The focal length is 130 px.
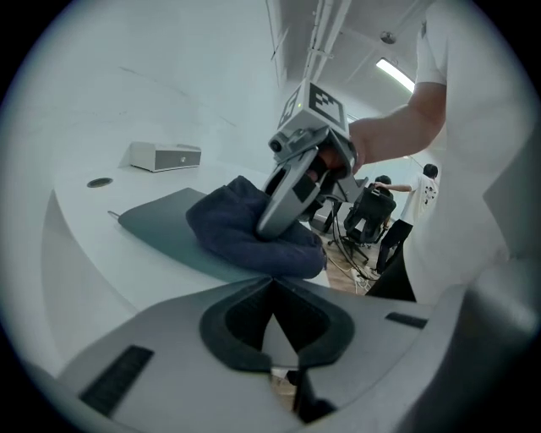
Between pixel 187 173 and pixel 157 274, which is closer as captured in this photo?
pixel 157 274

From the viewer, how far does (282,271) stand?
0.349 feet

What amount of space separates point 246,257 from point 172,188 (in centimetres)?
25.0

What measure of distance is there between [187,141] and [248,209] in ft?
2.019

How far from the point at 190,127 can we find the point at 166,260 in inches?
25.10

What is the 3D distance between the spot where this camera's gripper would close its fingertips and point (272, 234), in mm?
37

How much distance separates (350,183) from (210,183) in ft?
1.056

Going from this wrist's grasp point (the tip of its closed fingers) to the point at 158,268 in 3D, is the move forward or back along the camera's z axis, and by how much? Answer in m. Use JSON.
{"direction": "back", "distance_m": 0.024}

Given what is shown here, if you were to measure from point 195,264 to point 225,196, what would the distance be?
0.228 feet

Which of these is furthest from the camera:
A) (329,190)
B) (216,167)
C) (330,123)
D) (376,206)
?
(376,206)

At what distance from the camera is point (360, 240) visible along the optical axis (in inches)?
61.44

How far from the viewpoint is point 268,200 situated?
0.129m

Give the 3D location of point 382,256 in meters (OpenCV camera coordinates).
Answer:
(1.719, 0.637, 1.540)

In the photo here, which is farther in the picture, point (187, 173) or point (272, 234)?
point (187, 173)

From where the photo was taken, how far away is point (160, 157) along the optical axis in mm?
278

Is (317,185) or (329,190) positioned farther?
(329,190)

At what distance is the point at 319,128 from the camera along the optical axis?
0.369 ft

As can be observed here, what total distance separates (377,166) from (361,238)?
1.817 m

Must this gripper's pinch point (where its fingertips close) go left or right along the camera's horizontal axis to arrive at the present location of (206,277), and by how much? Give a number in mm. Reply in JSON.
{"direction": "left", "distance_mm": 63}

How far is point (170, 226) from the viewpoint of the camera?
0.408 ft

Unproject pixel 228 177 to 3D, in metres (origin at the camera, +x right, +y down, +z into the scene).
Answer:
(-0.153, -0.140, 0.444)

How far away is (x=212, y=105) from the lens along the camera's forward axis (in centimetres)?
51.8

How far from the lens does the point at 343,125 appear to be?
0.112 meters

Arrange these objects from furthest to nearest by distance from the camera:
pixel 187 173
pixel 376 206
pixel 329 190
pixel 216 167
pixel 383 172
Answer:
1. pixel 383 172
2. pixel 376 206
3. pixel 216 167
4. pixel 187 173
5. pixel 329 190

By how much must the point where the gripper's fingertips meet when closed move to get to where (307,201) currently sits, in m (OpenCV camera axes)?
(0.028, -0.067, 0.011)

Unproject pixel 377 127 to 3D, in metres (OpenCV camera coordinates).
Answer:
(0.162, -0.134, 0.136)

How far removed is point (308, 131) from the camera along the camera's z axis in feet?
0.388
